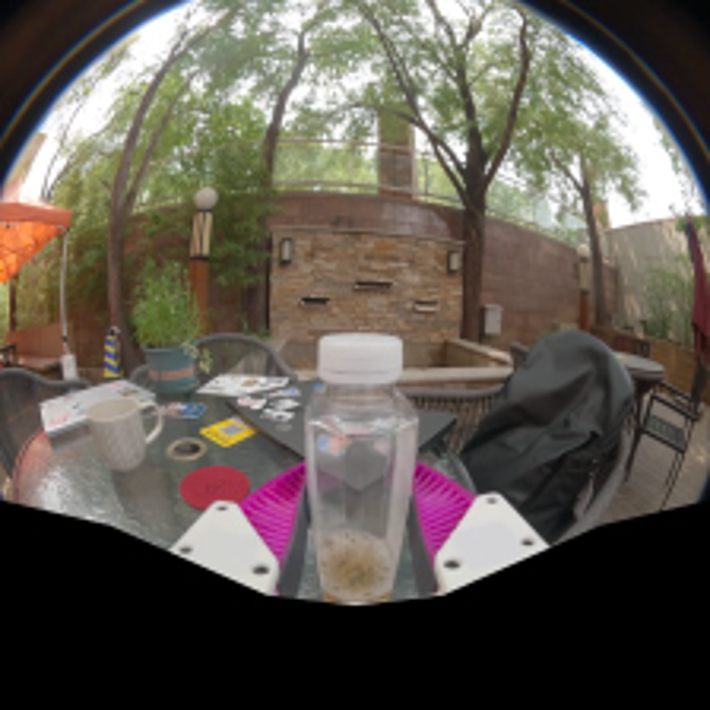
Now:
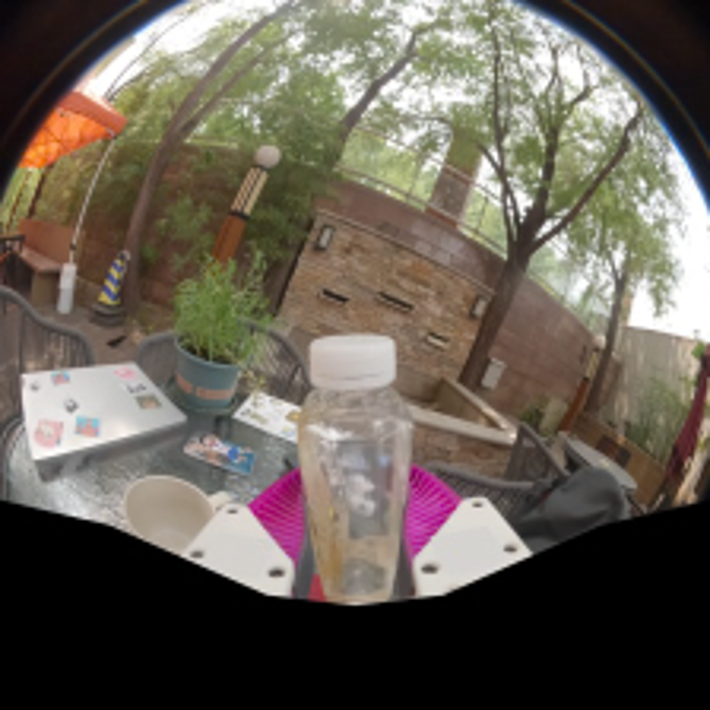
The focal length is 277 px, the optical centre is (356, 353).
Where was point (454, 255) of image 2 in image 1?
[413, 222]
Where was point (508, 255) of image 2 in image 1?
[463, 203]
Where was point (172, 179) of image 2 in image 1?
[133, 250]
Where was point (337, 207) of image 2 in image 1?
[289, 219]
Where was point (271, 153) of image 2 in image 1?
[207, 195]
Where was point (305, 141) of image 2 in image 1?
[235, 171]
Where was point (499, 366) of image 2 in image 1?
[495, 309]
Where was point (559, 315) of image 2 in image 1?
[537, 242]
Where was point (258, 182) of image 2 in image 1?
[205, 224]
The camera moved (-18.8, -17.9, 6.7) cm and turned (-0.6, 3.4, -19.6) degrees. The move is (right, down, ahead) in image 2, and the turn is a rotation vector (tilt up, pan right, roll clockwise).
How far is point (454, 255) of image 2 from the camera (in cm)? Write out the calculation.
In image 1: (413, 222)
Lens distortion: too large to triangulate
Estimated depth ~ 334.6 cm
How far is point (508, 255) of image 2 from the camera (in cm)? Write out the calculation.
In image 1: (463, 203)
Lens distortion: too large to triangulate
Estimated depth ~ 337.5 cm
